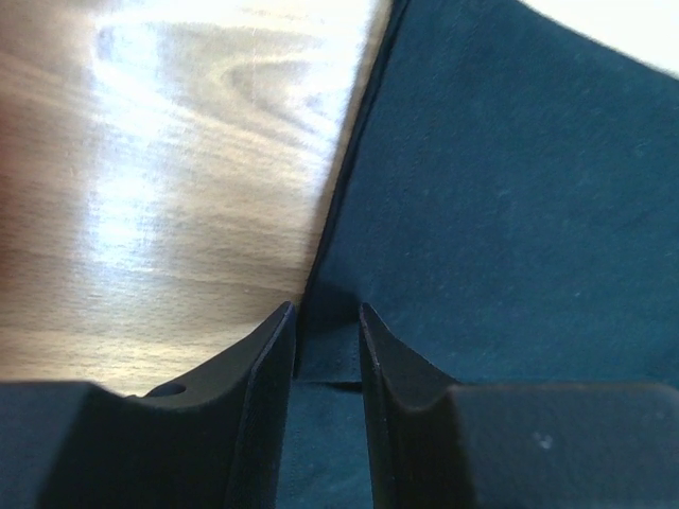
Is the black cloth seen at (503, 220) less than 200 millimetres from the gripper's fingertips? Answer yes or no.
yes
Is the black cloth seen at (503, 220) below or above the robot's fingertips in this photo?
above
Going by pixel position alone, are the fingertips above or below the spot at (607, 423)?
above
